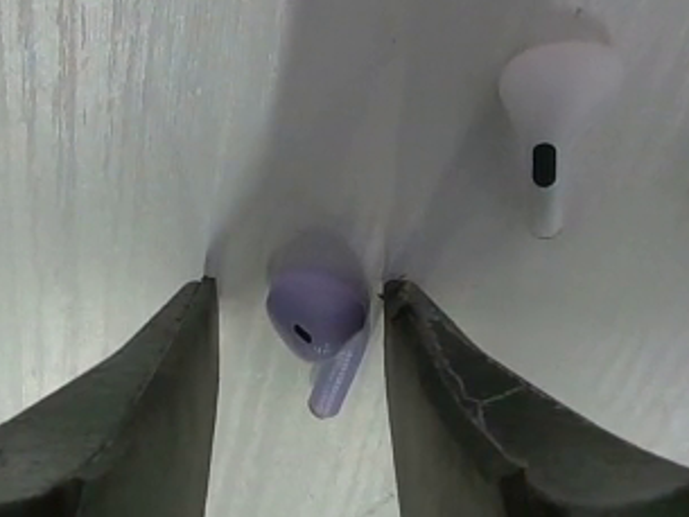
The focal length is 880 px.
The estimated depth of point [461, 472] from the camera is 7.9 centimeters.
Seen from the camera, of point [633, 5] and point [102, 188] the further one is point [102, 188].
Point [138, 484] is at a depth of 7.4 centimeters.
Along the camera's viewing axis, point [437, 470] is 8.6 centimeters out.
